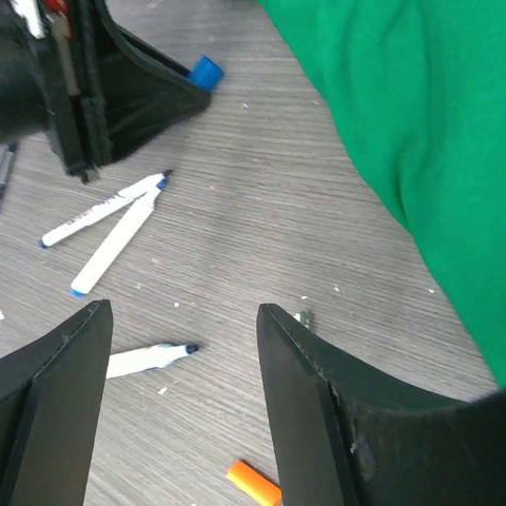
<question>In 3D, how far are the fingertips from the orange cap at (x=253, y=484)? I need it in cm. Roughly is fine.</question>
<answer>15 centimetres</answer>
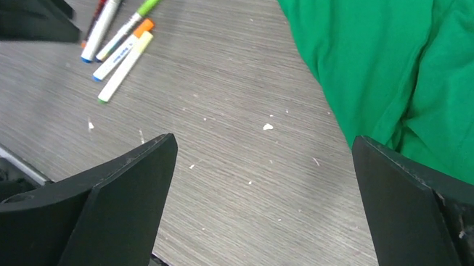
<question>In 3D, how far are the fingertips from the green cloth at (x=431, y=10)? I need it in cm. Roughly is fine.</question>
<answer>23 centimetres</answer>
